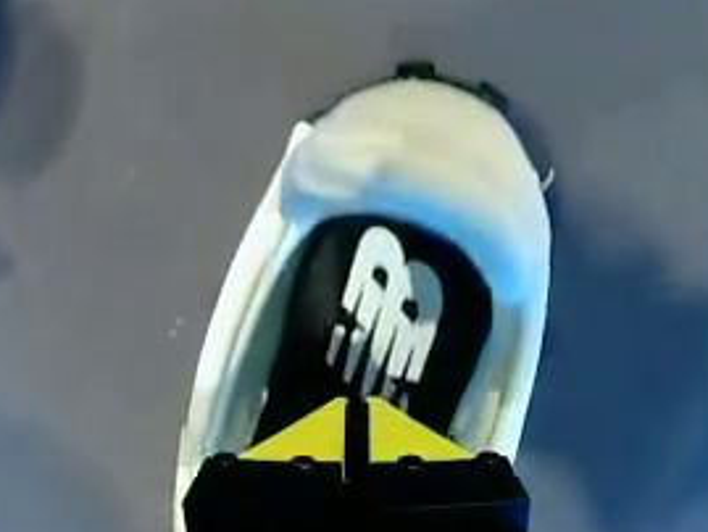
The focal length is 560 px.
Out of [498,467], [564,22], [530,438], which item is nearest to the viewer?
[498,467]

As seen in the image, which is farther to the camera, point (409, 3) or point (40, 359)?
point (40, 359)

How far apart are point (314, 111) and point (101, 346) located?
5.11 inches

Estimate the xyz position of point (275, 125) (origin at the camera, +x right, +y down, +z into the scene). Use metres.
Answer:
(-0.029, -0.050, 0.194)

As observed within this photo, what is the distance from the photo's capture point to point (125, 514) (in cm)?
22.8

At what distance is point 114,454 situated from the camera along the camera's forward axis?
0.728 feet

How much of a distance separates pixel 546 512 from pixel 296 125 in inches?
7.43

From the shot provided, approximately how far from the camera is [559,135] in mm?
187

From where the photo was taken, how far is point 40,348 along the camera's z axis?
8.54 inches

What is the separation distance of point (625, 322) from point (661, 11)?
0.403ft

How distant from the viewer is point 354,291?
5.23 inches

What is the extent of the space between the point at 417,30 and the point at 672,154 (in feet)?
0.357

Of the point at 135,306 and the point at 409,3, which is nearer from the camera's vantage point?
the point at 409,3

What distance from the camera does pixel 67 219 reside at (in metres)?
0.206

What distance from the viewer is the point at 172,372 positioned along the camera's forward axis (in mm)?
212

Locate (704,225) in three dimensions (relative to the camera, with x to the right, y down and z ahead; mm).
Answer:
(138, -12, 188)

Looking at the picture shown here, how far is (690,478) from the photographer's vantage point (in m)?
0.206

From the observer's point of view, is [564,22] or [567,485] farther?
[567,485]

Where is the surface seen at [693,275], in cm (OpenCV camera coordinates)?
(13.4, 0.7, 19.1)

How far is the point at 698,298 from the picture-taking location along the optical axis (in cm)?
19.3

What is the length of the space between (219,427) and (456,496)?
0.216 ft

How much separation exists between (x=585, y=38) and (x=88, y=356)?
0.237 metres

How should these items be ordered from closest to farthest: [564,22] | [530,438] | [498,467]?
[498,467] → [564,22] → [530,438]
